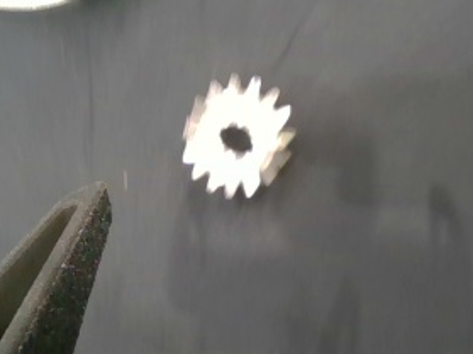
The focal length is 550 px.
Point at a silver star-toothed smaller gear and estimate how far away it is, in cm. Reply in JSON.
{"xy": [239, 138], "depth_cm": 22.1}
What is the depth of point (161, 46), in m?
0.234
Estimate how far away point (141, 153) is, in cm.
24.2
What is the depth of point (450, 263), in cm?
23.6
